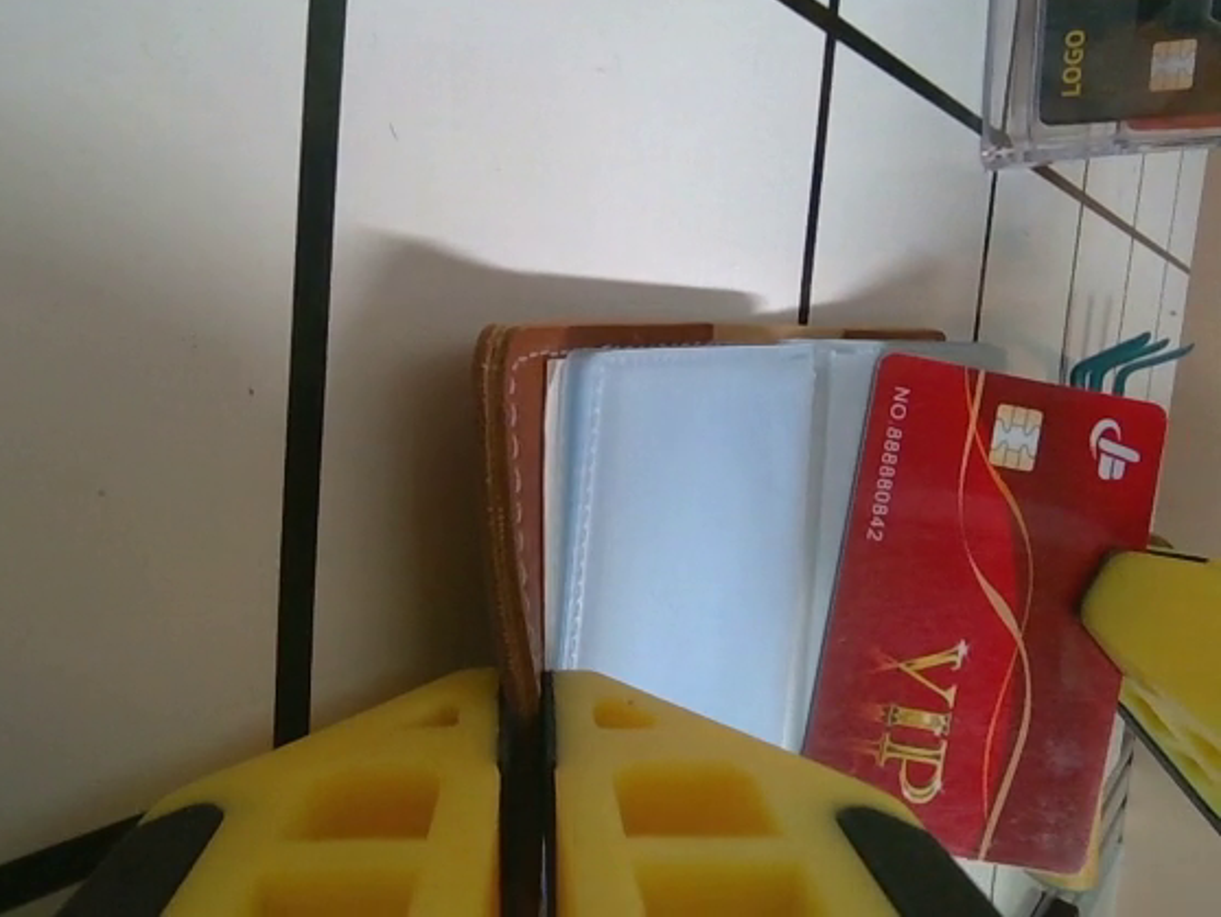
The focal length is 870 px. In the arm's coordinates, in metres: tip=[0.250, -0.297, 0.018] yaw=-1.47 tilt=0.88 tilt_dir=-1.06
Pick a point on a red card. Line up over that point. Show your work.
Red card: pixel (959, 613)
Spot straight below the gripper: (465, 682)
Gap right in the image ≈ 0.091 m
Gap up in the image ≈ -0.012 m (measured parallel to the ground, though from here the point appears above the landing spot)
Image right, in the arm's axes = (cos(yaw), sin(yaw)) = (cos(-1.47), sin(-1.47)) = (0.101, -0.995)
Image up, in the arm's axes = (-sin(yaw), cos(yaw)) = (0.995, 0.101)
Move = gap right × image right + gap up × image up = 0.091 × (0.101, -0.995) + (-0.012) × (0.995, 0.101) = (-0.003, -0.092) m
Target = tip + move = (0.250, -0.297) + (-0.003, -0.092) = (0.247, -0.389) m
Length of the move = √((-0.003)² + (-0.092)²) = 0.092 m
Lined up before the move (within 0.02 m)? 0.092 ≥ 0.02, so no
